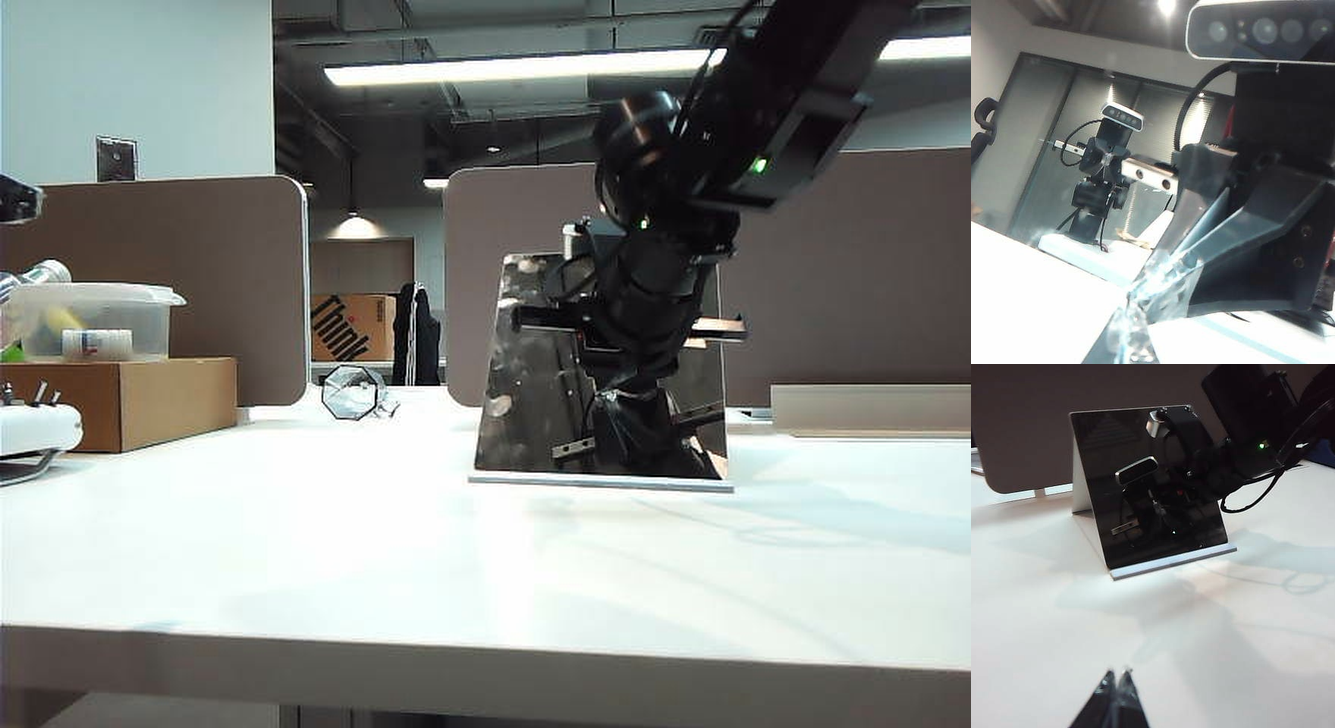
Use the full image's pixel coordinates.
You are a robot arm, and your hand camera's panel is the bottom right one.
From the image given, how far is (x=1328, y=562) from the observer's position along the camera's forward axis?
0.461 m

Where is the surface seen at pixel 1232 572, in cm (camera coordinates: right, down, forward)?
(10.3, 3.5, 44.4)

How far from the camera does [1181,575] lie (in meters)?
0.440

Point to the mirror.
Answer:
(1123, 455)

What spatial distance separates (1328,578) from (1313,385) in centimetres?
23.0

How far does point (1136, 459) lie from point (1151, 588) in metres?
0.184

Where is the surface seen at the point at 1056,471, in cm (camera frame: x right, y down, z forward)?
(-19.8, -15.3, 70.8)

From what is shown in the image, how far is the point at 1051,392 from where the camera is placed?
640 millimetres

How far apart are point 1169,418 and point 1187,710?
321mm

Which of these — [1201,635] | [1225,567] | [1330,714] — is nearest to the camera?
[1330,714]

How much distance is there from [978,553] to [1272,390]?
17.22 inches

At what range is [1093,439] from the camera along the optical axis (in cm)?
46.3

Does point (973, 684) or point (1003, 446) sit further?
point (1003, 446)

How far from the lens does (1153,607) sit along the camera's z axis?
383mm

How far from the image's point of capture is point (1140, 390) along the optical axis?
709 mm

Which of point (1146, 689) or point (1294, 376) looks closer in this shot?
point (1146, 689)

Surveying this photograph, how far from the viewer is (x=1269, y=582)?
424 mm

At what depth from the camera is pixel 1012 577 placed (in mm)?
445
